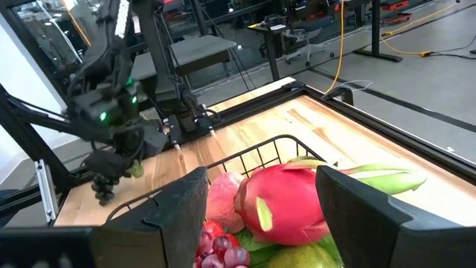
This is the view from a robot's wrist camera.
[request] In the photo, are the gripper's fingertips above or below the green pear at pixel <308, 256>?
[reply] The gripper's fingertips appear above the green pear at pixel <308, 256> in the photo.
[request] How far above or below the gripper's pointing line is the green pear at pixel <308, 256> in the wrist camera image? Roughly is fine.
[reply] According to the wrist camera, the green pear at pixel <308, 256> sits relative to the claw's center line at 155 mm down.
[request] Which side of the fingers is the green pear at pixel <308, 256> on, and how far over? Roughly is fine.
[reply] The side-to-side move that centers the gripper on the green pear at pixel <308, 256> is 58 mm to the right.
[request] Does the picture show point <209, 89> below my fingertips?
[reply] No.
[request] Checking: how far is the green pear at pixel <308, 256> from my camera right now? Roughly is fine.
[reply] The depth of the green pear at pixel <308, 256> is 254 mm.
